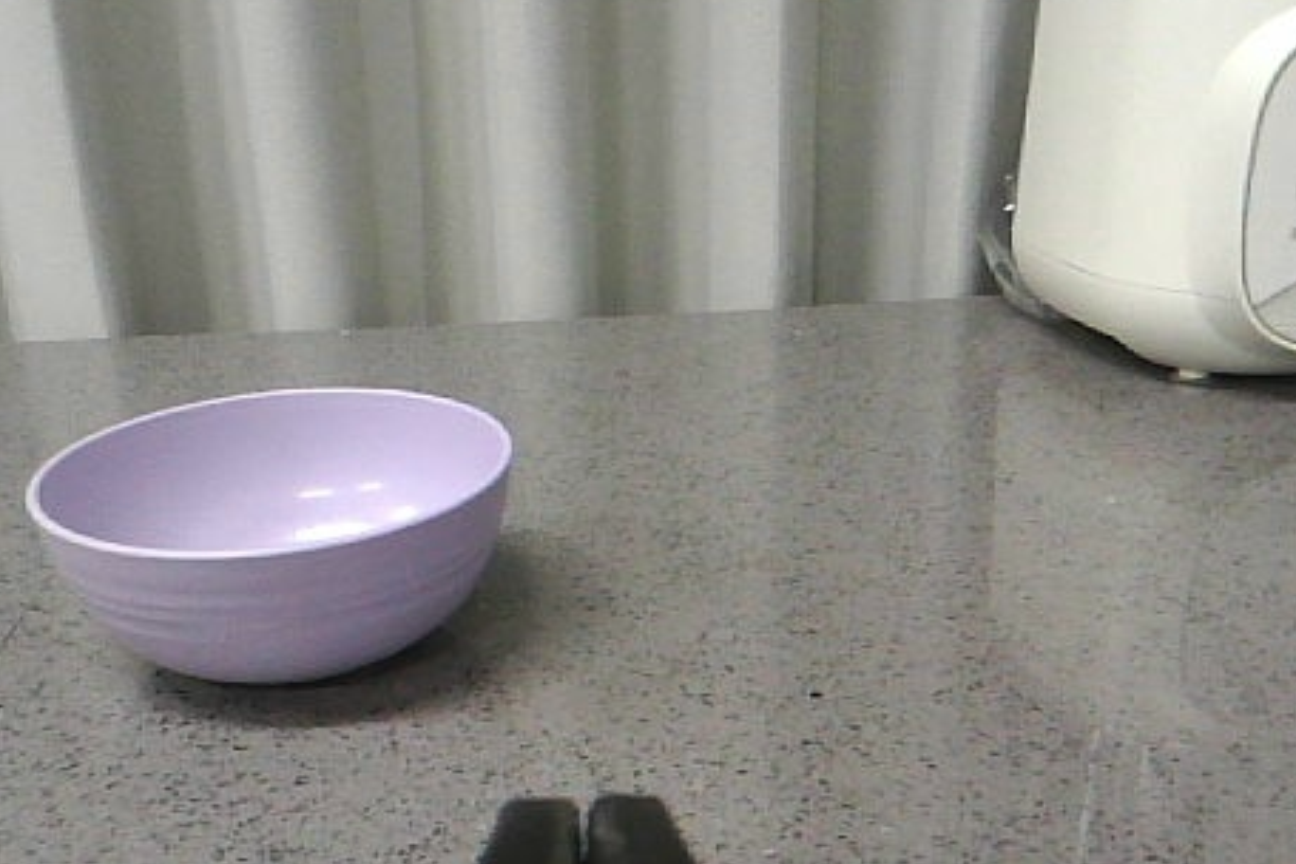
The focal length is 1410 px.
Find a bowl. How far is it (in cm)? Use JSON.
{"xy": [288, 495], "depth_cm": 45.5}
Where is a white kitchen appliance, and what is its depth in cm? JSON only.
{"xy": [1260, 160], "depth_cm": 53.7}
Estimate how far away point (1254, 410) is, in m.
0.577
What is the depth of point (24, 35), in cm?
70.1
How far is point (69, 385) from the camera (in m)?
0.685
